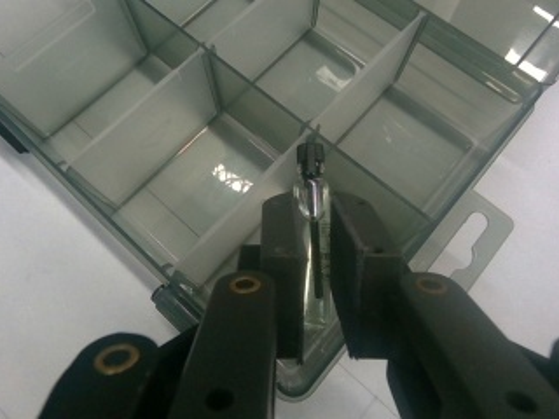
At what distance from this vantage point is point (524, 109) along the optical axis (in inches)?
5.17

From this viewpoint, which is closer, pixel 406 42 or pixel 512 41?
pixel 406 42

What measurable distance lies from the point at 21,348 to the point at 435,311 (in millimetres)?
149

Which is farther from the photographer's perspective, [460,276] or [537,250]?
[537,250]

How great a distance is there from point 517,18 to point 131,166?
198 mm

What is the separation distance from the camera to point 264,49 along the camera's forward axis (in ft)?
0.537

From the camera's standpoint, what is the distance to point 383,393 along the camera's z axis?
0.137 m

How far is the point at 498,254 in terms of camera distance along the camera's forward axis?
0.153m

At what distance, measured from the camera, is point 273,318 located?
0.063m

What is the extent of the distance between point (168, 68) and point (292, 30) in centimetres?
6.0

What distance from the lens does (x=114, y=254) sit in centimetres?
15.2

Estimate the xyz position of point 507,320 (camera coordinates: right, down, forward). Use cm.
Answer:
(8.7, 4.2, 14.5)

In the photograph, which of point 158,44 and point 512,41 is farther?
point 512,41

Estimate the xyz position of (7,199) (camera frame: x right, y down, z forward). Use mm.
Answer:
(-115, -4, 158)

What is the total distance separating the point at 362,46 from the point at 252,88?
0.081m

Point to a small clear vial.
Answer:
(310, 229)

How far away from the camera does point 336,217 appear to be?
92mm

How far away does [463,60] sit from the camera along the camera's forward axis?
0.143 meters
